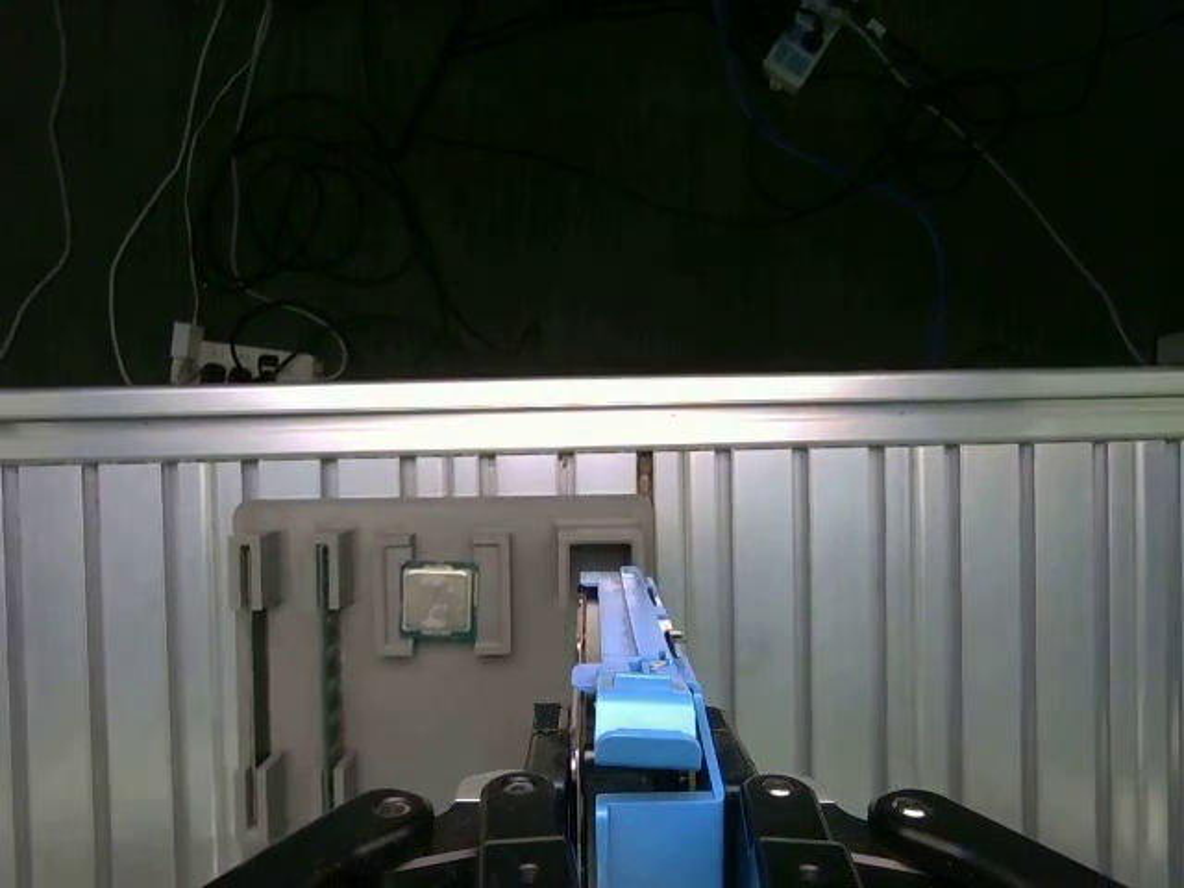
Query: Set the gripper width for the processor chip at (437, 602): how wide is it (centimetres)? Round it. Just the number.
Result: 4
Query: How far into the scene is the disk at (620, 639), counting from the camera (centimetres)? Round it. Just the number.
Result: 18
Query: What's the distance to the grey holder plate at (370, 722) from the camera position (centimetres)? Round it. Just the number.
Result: 36
